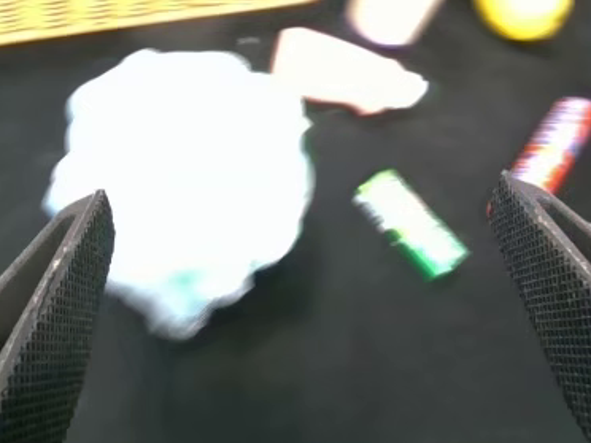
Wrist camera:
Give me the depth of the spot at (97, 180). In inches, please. 9.6 in
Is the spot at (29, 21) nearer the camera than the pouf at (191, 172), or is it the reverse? The pouf at (191, 172)
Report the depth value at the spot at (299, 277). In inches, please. 13.0 in
